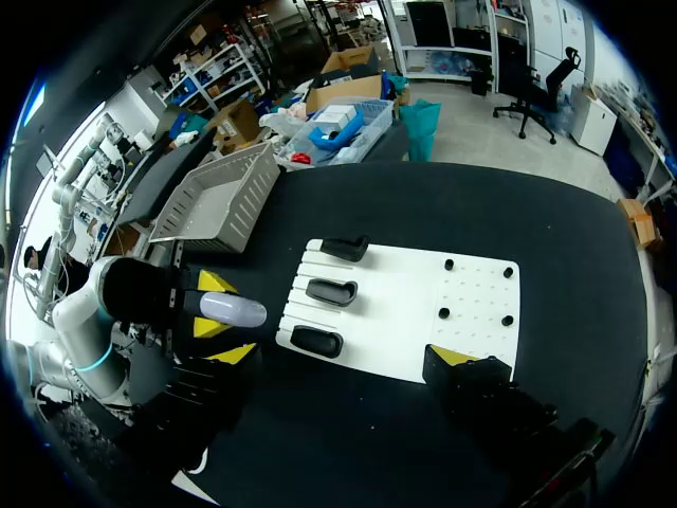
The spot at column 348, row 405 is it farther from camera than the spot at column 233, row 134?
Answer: nope
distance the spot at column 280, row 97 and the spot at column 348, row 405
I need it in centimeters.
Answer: approx. 357.6 centimeters
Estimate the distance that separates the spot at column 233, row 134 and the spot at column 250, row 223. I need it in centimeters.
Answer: approx. 247.8 centimeters
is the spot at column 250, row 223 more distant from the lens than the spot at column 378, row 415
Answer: yep
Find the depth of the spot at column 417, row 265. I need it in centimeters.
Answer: approx. 26.5 centimeters
